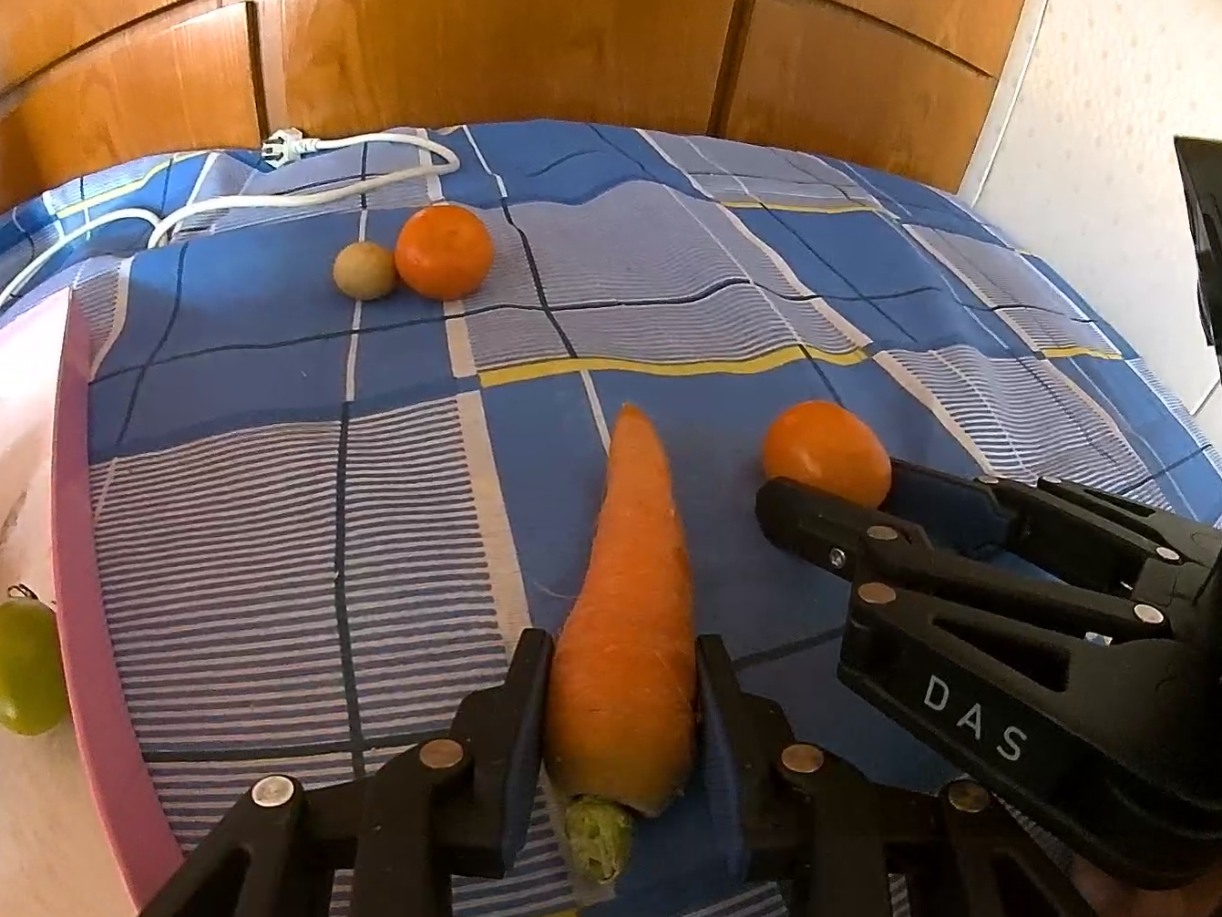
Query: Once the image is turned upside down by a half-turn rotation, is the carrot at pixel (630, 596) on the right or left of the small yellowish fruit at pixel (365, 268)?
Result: left
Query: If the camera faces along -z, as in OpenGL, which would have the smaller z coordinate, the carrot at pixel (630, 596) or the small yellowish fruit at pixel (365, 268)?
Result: the small yellowish fruit
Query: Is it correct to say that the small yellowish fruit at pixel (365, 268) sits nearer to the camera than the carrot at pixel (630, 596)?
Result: no
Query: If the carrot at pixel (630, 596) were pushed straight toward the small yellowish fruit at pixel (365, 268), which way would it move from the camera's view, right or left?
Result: left
